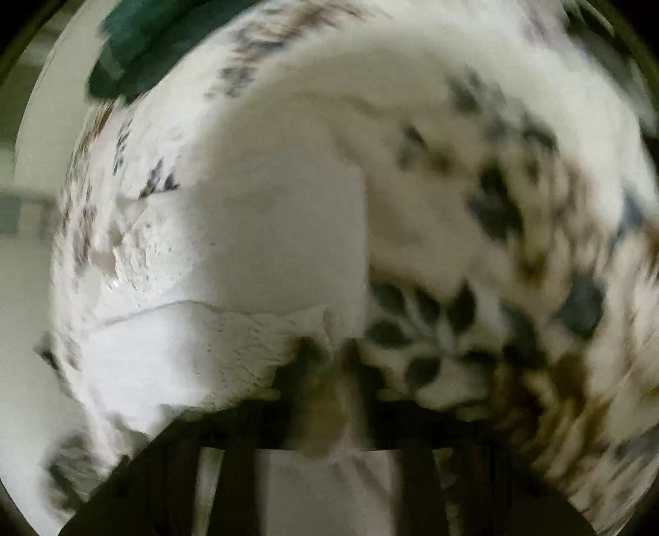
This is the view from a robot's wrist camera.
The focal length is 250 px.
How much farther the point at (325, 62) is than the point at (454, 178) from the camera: 4 centimeters.
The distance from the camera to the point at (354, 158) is 15 centimeters.
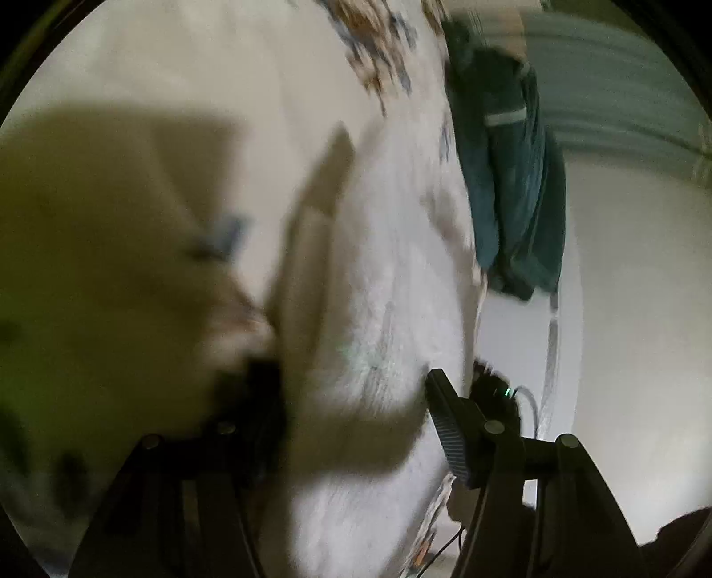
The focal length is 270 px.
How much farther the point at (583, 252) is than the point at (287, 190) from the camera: 83 centimeters.
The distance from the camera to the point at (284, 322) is 9 centimeters.
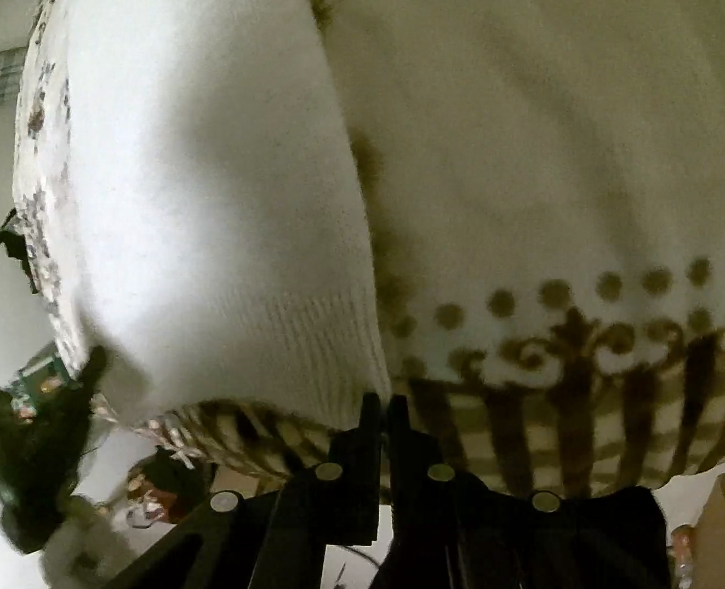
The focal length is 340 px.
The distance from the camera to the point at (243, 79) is 9 centimeters.
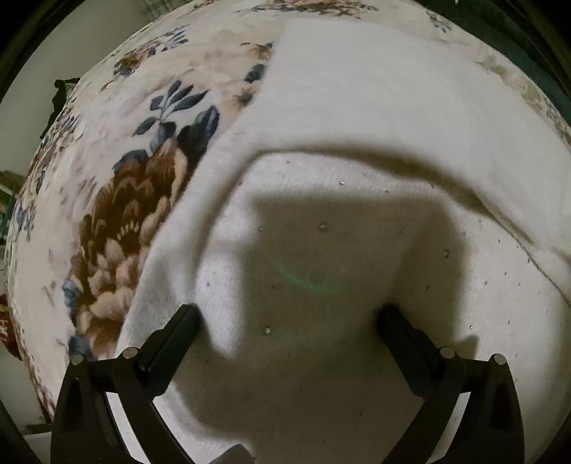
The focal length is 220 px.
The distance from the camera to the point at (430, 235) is 9 centimeters.
